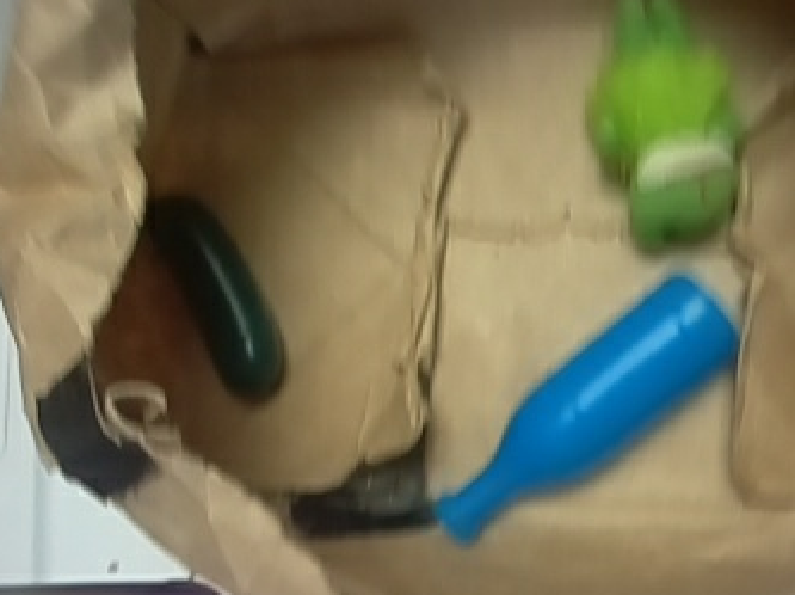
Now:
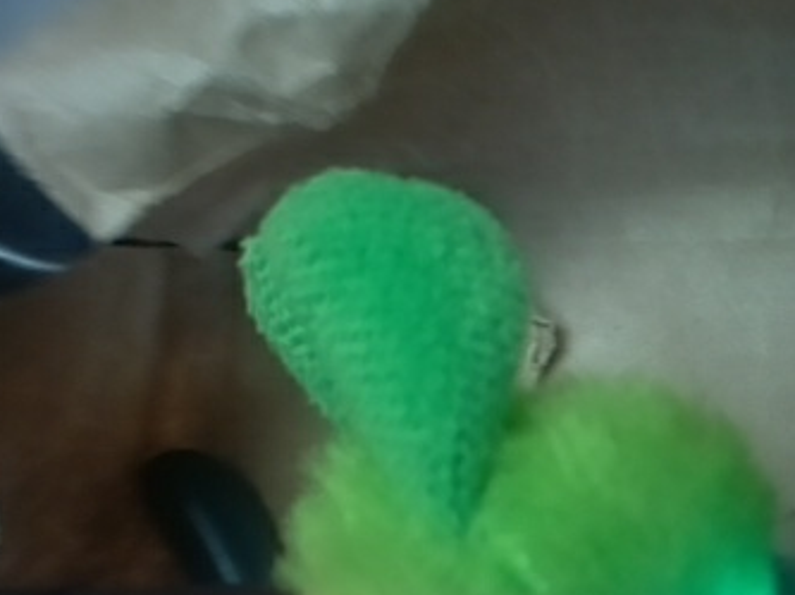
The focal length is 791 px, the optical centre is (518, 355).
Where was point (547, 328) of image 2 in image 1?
[456, 115]
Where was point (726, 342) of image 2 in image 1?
[574, 122]
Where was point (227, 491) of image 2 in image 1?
[216, 230]
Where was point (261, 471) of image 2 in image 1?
[238, 222]
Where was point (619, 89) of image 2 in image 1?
out of view
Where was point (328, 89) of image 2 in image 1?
out of view
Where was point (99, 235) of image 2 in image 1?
out of view
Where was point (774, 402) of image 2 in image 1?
[604, 159]
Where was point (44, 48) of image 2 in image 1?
out of view
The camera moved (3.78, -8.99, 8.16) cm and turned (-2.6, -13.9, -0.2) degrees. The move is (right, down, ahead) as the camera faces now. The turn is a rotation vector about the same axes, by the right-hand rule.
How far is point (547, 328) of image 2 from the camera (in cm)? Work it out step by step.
Same point in image 1: (456, 115)
Lens distortion: small
Without the rotation = (456, 115) rotated by (2.6, 13.9, 0.2) degrees = (651, 72)
Disparity in y = 72 − 328 = -256 px
Pixels from centre = 72 − 355 = -283 px
Depth = (focal length × move down − pixels from centre × move ahead) / disparity = (791 × (-8.99) − (-283) × 8.16) / (-256) = (-7111.09 − (-2309.28)) / (-256) = -4801.81 / (-256) = 18.8 cm
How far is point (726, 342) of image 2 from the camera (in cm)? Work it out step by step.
Same point in image 1: (574, 122)
Lens distortion: small
Without the rotation = (574, 122) rotated by (2.6, 13.9, 0.2) degrees = (778, 70)
Disparity in y = 70 − 342 = -272 px
Pixels from centre = 70 − 355 = -285 px
Depth = (focal length × move down − pixels from centre × move ahead) / disparity = (791 × (-8.99) − (-285) × 8.16) / (-272) = (-7111.09 − (-2325.6)) / (-272) = -4785.49 / (-272) = 17.6 cm
